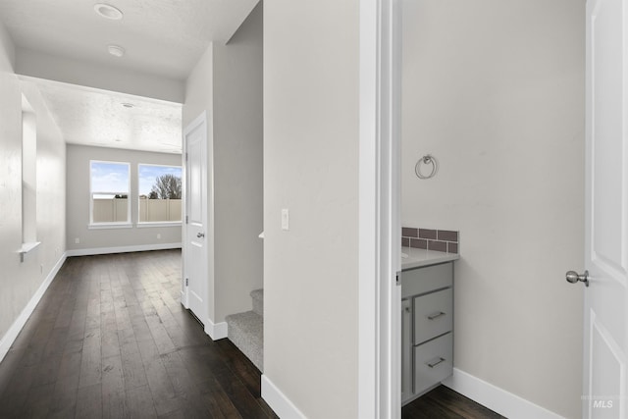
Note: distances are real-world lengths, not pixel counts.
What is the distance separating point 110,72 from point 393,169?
3461 mm

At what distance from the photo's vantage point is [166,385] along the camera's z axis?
210cm

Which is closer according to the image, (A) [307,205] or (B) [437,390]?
(A) [307,205]

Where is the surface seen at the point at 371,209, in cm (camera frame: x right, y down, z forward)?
(21, 0, 116)

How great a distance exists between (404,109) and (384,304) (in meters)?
1.65

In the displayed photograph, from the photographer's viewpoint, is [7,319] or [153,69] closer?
[7,319]

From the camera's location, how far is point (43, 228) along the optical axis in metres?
4.42

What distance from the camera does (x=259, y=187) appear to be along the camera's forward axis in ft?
9.99

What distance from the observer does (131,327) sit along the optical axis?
309 cm

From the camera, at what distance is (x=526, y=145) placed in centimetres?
173

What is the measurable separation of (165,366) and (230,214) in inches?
50.7

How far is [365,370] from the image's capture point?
3.92 feet

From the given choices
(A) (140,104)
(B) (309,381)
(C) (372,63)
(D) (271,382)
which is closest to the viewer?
(C) (372,63)

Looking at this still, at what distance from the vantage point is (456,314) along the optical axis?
2.05m

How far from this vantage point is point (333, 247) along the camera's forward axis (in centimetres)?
139

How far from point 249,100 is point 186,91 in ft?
3.54

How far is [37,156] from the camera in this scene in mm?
4039

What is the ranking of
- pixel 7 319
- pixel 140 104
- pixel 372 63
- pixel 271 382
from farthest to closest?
pixel 140 104
pixel 7 319
pixel 271 382
pixel 372 63

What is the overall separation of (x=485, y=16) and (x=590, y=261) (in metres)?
1.57

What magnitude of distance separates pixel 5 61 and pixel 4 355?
2.35m

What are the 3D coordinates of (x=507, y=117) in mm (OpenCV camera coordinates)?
(1106, -527, 1798)

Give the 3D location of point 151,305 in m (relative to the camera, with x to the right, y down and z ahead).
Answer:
(-1.93, 1.14, 3.73)

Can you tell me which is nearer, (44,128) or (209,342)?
(209,342)
